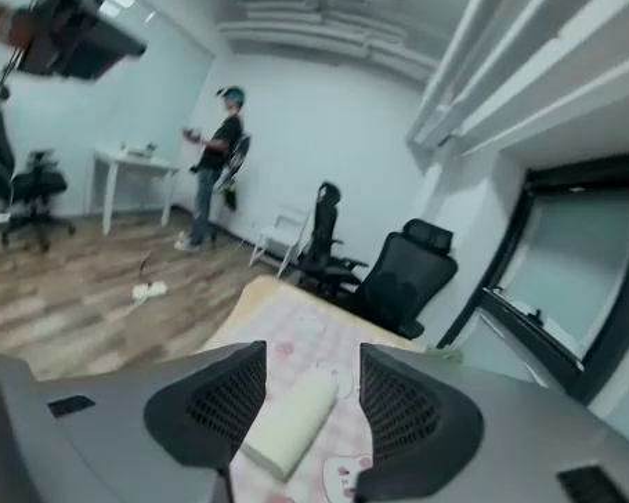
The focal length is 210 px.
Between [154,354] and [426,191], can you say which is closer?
[154,354]

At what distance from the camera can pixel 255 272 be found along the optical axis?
2.145 meters

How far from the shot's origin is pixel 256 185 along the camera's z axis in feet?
8.250

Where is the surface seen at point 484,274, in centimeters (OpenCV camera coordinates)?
(111.5, 16.2, 115.1)

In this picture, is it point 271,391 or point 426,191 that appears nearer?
point 271,391

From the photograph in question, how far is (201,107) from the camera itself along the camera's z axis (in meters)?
2.363

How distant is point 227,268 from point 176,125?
6.928ft

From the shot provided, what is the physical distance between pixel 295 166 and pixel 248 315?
7.418ft

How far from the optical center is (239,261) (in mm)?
2231

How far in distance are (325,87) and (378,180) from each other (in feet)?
4.317

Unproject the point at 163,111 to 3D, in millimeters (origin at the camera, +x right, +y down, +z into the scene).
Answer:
(-1870, -1711, 1924)

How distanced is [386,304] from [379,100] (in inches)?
88.07

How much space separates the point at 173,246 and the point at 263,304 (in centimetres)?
194.8

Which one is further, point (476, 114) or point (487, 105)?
point (476, 114)

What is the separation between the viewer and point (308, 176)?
7.725ft

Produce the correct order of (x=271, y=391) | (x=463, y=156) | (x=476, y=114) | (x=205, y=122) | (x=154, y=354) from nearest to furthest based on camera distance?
(x=271, y=391), (x=154, y=354), (x=476, y=114), (x=463, y=156), (x=205, y=122)

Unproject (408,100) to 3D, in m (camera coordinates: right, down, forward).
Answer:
(1.097, -1.745, 1.958)

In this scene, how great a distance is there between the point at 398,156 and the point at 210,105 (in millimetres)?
2594

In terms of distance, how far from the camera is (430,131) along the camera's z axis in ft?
5.260

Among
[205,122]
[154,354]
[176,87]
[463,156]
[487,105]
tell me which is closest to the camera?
[154,354]

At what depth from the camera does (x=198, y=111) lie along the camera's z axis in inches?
93.64

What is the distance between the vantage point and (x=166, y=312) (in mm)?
1173

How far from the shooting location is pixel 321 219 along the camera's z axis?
5.854 feet
